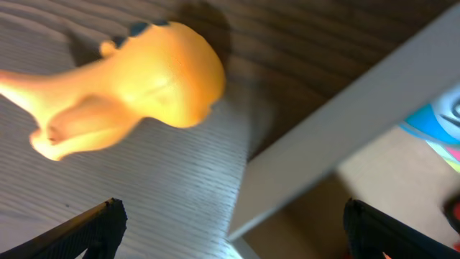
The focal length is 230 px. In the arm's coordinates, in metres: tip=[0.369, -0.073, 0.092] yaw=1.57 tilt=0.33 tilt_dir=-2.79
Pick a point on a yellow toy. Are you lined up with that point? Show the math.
Yellow toy: pixel (155, 78)
Spot straight below the gripper: (244, 152)
Offset right in the image ~ -0.048 m
Offset up in the image ~ 0.056 m
Image right, in the arm's axes = (cos(yaw), sin(yaw)) = (cos(1.57), sin(1.57)) = (0.001, 1.000)
Image up, in the arm's axes = (-sin(yaw), cos(yaw)) = (-1.000, 0.001)
Move = offset right * image right + offset up * image up = -0.048 * (0.001, 1.000) + 0.056 * (-1.000, 0.001) = (-0.056, -0.048) m
Target = tip + move = (0.369, -0.073) + (-0.056, -0.048) = (0.313, -0.121) m
Length of the move = sqrt((-0.056)**2 + (-0.048)**2) = 0.074 m
Lined up (within 0.02 m)? 0.074 >= 0.02, so no
